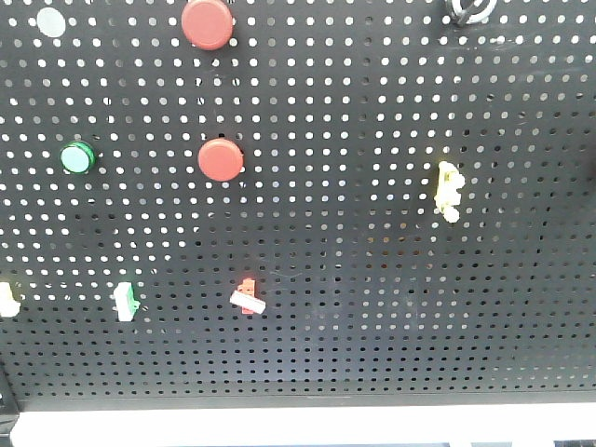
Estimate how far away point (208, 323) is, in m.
0.504
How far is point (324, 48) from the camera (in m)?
0.382
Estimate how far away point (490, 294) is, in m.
0.495
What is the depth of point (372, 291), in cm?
48.8
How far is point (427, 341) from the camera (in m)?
0.523
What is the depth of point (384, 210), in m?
0.447
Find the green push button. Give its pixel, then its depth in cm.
(76, 157), 40.5 cm
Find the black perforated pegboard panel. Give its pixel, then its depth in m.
(204, 203), 0.439 m
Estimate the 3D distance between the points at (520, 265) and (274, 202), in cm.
26.7
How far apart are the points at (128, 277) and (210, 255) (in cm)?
9.2
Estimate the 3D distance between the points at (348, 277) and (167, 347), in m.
0.222
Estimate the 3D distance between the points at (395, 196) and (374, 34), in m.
0.148
